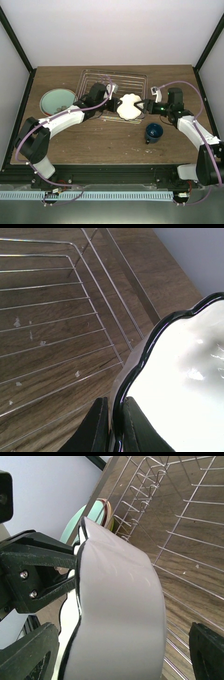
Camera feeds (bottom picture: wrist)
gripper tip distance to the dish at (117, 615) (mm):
32
